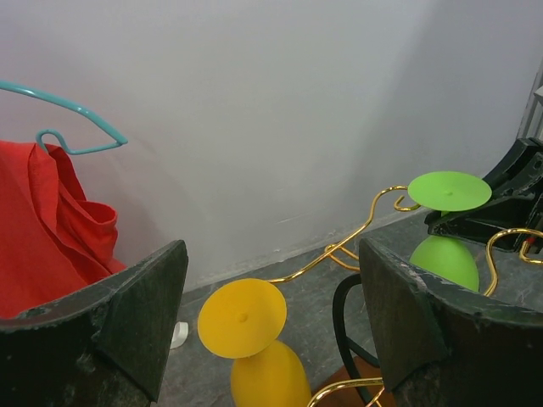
Query: To get my fingers lined up with the green disc @ 447,191, which way and how far do I move sideways?
Result: About 17.2 cm to the right.
Query: How far must I push the gripper forward so the fingertips line up with the red cloth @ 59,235?
Result: Close to 11.3 cm.
Query: Estimate depth: the green disc @ 447,191.
Result: 32.6 cm.
Query: How far must I translate sideways so my jaws align with the red cloth?
Result: It comes to 22.2 cm to the left.
